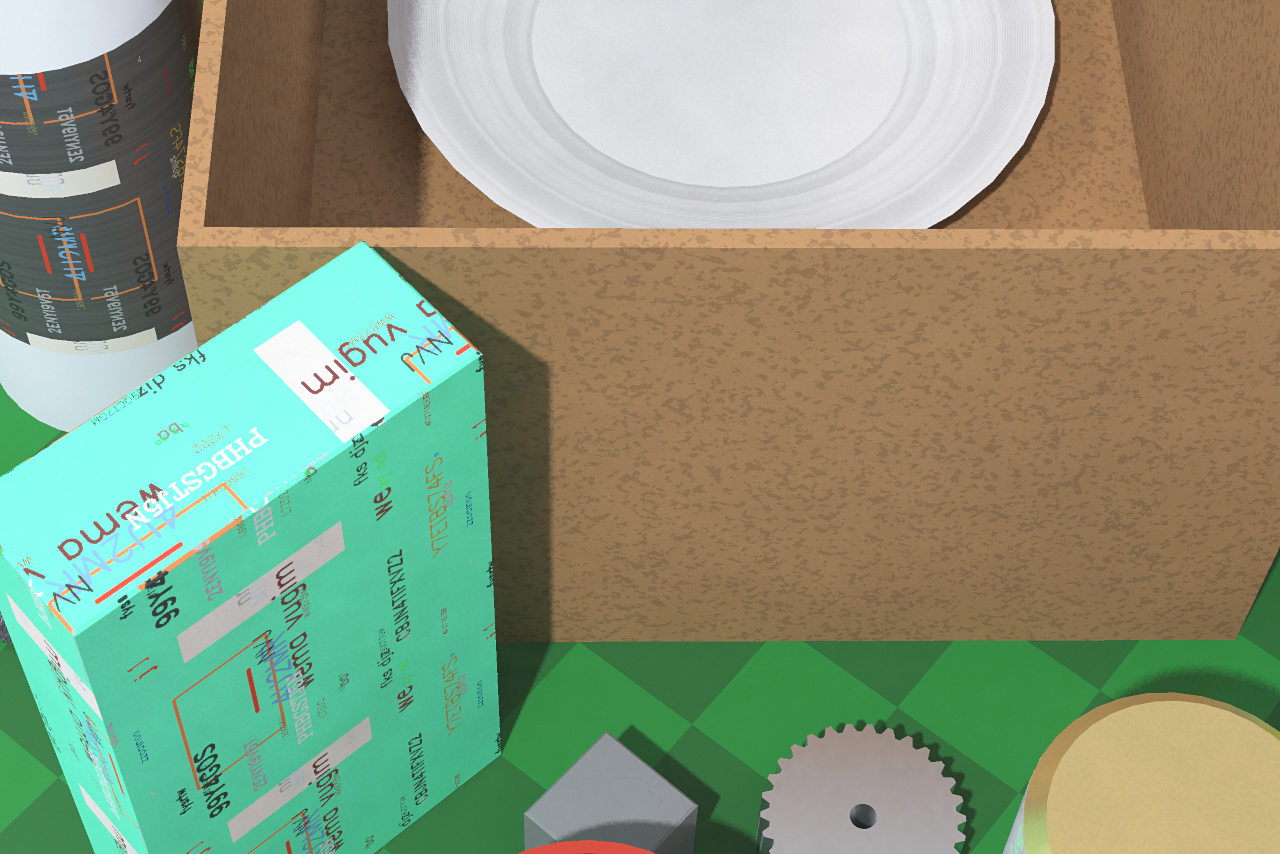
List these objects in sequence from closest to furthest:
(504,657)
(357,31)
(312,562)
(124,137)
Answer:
1. (312,562)
2. (124,137)
3. (504,657)
4. (357,31)

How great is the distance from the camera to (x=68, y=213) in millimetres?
596

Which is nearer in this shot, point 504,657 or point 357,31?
point 504,657

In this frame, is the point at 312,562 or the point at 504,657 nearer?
the point at 312,562

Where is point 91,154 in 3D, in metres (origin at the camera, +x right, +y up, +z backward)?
(-0.131, 0.065, -0.581)

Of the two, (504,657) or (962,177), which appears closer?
(504,657)

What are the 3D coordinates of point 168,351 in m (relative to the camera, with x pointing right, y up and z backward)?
(-0.127, 0.020, -0.654)

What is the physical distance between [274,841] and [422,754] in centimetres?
4.5

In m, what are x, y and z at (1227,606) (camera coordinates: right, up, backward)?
(0.154, -0.047, -0.637)

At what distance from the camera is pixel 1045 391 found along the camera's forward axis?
0.552 m

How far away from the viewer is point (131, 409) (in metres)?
0.468

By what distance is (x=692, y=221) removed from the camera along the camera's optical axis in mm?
708

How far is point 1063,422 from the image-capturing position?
0.563m

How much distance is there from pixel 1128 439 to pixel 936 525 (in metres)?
0.056

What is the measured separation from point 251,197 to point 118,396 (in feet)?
0.339

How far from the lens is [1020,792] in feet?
2.052

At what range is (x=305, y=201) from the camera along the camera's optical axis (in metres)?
0.707

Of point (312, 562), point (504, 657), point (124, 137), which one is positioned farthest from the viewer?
point (504, 657)

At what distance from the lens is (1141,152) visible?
736 mm

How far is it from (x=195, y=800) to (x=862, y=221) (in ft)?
0.923

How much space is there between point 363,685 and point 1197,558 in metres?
0.217

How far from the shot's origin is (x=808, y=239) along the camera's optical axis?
508 mm

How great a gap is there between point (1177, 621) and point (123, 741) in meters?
0.294
